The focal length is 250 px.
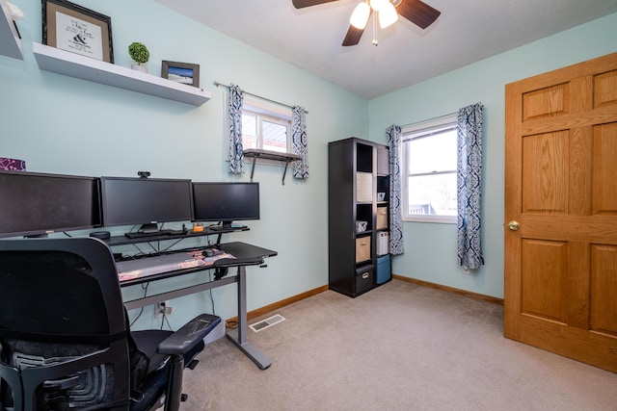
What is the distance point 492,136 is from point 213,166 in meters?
3.08

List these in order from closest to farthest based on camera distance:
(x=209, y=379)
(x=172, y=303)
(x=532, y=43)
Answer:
(x=209, y=379) < (x=172, y=303) < (x=532, y=43)

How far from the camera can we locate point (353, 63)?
9.36 feet

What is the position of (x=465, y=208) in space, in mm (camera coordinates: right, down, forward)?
(1860, 34, 2914)

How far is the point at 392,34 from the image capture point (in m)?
2.36

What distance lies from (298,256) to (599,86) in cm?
289

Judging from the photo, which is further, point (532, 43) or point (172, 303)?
point (532, 43)

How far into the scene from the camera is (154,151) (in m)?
1.96

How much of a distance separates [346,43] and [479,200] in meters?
2.25

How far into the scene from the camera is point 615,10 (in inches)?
82.3

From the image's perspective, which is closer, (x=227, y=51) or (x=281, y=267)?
(x=227, y=51)

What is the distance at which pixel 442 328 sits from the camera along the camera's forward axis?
2.29 meters

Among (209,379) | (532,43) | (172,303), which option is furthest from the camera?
(532,43)

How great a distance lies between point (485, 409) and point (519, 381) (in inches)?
16.6

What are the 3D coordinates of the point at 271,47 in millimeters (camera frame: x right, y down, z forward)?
(-385, -1641, 2547)

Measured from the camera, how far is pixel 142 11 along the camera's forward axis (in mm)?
1884

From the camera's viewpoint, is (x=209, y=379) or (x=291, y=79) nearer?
(x=209, y=379)

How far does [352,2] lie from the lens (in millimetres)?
1951

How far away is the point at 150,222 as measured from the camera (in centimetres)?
173

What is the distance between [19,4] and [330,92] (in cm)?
277

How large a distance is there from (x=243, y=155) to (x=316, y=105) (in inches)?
52.5

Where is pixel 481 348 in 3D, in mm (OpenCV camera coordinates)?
(1394, 1157, 1977)

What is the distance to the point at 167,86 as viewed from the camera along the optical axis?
179cm
